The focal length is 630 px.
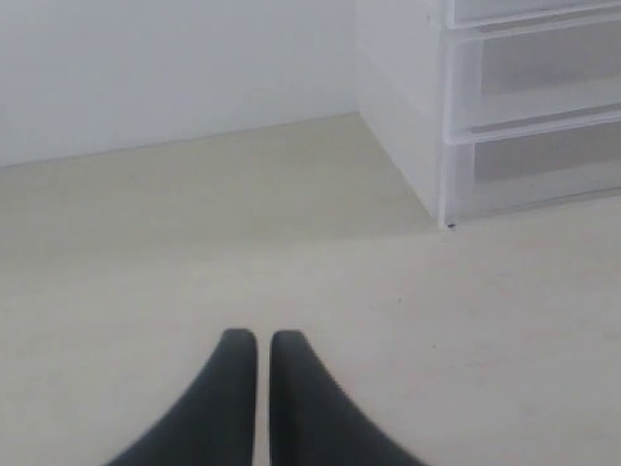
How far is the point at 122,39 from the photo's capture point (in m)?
0.594

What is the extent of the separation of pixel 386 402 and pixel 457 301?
0.319 ft

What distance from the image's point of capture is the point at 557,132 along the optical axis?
1.556ft

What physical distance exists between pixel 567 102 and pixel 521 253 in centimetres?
11.4

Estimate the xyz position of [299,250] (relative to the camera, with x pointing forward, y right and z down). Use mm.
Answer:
(472, -8, 13)

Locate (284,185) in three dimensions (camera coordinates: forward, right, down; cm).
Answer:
(56.4, -2.4, -4.3)

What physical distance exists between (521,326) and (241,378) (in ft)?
1.067

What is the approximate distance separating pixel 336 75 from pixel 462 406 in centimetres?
41.1

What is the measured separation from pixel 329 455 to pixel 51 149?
2.080 feet

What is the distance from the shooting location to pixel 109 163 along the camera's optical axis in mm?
639

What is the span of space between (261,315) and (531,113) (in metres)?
0.241

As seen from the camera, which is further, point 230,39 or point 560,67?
point 230,39

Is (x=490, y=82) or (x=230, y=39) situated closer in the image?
(x=490, y=82)

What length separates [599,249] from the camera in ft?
1.458

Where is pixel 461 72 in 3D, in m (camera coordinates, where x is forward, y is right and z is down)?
(0.437, 0.102, -0.109)

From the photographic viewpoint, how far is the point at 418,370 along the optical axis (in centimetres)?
36.3

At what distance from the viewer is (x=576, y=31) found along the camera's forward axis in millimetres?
437

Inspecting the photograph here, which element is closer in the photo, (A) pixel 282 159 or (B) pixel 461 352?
(B) pixel 461 352

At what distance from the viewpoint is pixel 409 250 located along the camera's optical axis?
0.464m

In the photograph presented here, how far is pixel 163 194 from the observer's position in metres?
0.570

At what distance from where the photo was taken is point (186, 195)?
563mm
